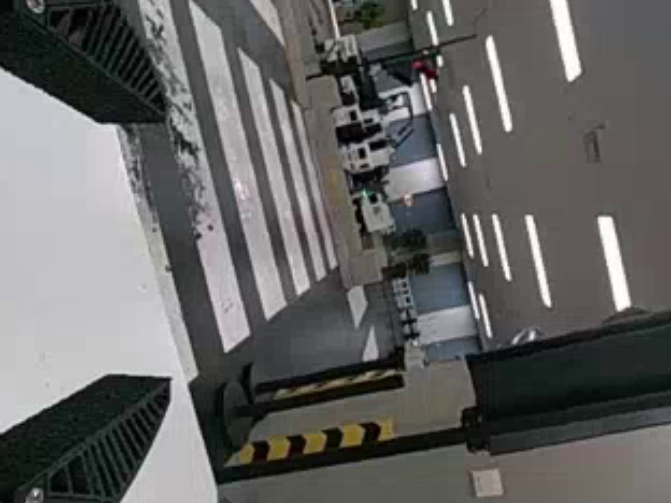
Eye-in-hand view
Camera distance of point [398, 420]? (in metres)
2.412 metres.
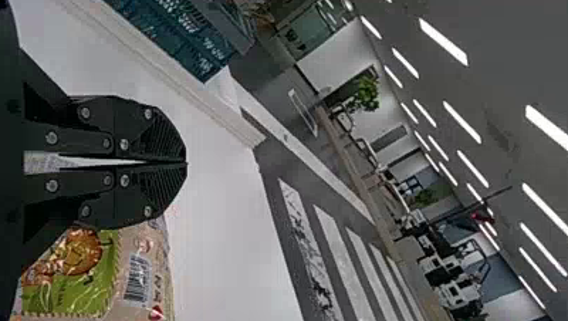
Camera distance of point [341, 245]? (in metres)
3.645 metres.
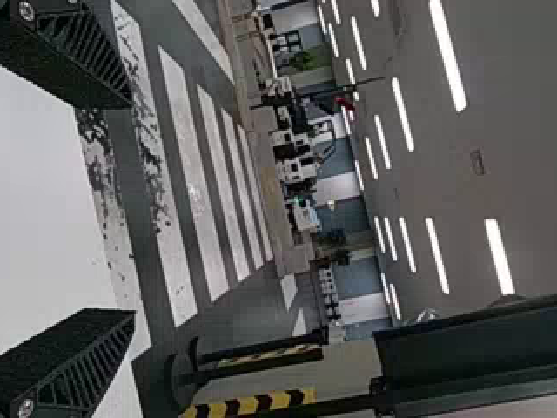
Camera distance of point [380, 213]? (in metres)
11.483 metres.
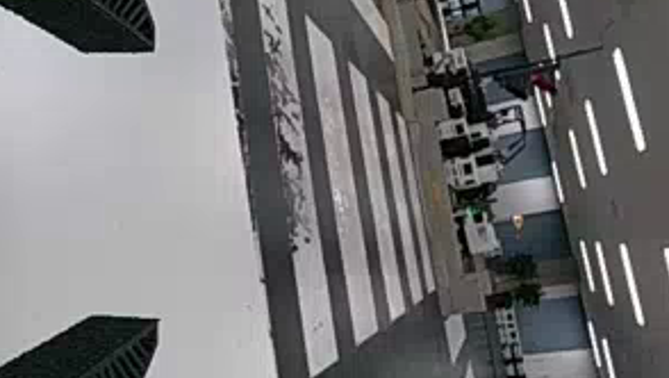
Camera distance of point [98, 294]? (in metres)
0.366 metres.
